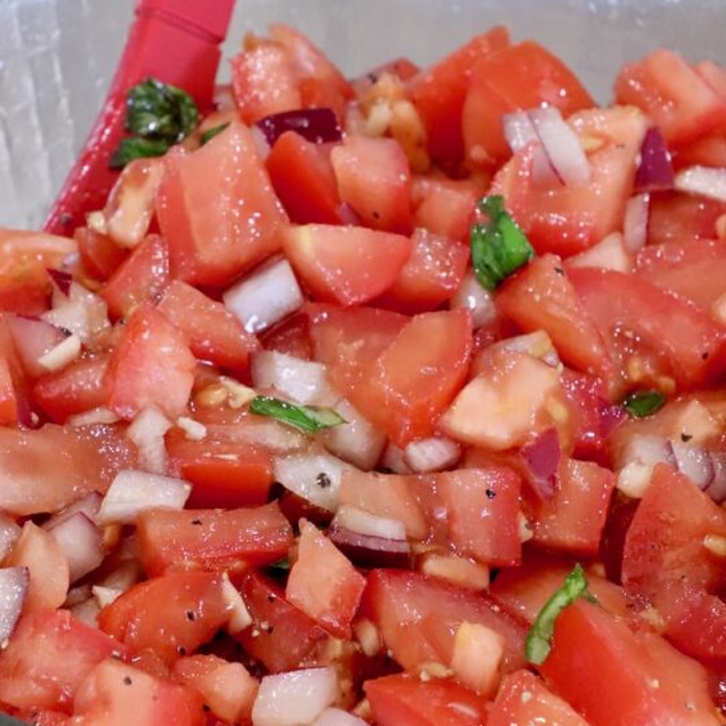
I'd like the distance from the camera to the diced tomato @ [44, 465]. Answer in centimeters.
37.0
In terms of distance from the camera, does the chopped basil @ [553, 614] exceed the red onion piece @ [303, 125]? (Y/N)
N.
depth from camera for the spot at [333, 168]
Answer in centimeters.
40.5
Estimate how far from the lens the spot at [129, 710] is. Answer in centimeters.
32.4
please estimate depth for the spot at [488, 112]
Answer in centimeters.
42.0
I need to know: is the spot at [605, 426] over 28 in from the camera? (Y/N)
N.
